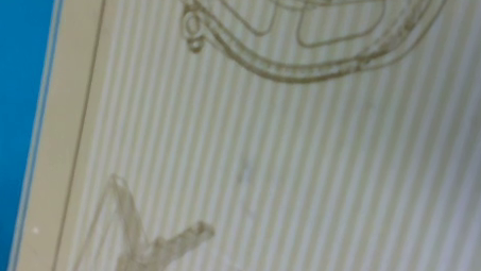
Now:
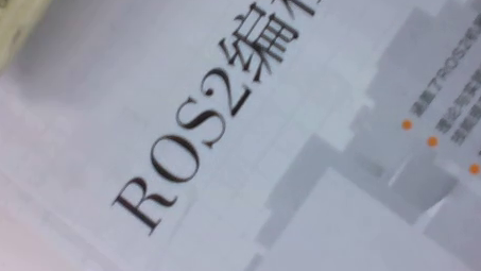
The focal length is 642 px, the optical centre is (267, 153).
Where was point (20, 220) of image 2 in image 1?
out of view
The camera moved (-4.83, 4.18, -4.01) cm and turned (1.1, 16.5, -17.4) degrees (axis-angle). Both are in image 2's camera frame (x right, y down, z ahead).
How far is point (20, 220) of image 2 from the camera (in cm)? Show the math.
Match in image 1: out of view, so can't triangulate
Estimated depth ≈ 20.5 cm
